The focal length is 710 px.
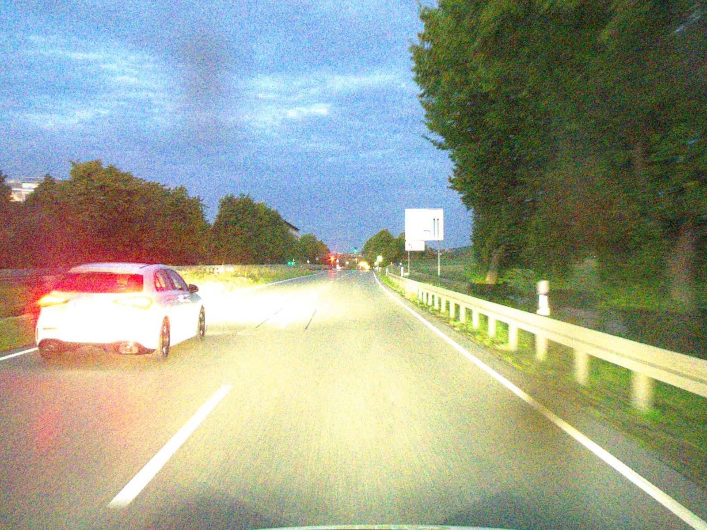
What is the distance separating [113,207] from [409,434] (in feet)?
185

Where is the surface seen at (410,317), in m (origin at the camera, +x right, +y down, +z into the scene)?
(1.57, 1.37, 19.57)

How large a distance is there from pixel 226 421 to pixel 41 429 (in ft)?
5.26

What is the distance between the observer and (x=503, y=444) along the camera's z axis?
6.02 metres

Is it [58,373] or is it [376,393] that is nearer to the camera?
[376,393]

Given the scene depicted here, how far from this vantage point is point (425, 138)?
29.1 m

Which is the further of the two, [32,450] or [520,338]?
[520,338]

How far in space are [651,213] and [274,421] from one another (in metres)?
9.06

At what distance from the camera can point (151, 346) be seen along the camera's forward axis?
984 centimetres

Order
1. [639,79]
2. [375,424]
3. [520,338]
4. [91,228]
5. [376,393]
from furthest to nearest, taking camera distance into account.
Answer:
[91,228]
[520,338]
[639,79]
[376,393]
[375,424]

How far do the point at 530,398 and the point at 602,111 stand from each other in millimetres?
7477

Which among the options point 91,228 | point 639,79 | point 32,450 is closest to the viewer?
point 32,450

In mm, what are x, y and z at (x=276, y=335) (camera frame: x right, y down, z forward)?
(-1561, 1362, 14470)

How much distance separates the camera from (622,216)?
44.1 ft

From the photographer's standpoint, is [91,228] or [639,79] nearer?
[639,79]

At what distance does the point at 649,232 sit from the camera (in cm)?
1276

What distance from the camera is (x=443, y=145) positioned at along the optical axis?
2896 cm

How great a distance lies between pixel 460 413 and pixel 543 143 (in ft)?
47.6

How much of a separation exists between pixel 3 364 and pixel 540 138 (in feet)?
50.8

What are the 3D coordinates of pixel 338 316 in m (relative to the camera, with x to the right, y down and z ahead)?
(-0.41, 1.34, 19.58)

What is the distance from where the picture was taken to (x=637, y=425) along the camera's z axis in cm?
709

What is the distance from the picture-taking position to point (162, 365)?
10204 millimetres

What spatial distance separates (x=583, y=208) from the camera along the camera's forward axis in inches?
599
